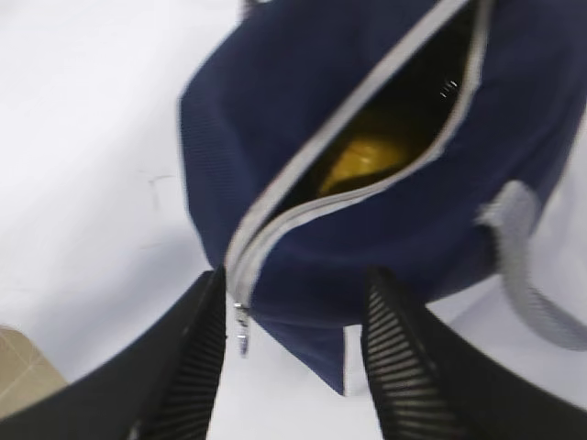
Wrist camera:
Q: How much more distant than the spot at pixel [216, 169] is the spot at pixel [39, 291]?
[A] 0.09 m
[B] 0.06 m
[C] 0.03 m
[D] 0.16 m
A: [D]
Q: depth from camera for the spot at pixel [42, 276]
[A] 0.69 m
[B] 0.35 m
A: [B]
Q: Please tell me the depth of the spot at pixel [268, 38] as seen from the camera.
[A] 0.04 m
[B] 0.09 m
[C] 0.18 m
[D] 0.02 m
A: [C]
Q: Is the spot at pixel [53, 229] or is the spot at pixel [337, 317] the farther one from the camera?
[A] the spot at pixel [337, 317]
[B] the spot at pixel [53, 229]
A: [B]
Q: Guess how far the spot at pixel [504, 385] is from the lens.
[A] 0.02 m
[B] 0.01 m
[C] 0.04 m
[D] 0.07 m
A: [D]
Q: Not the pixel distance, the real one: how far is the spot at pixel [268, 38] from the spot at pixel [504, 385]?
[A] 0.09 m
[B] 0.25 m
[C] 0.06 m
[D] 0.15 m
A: [D]
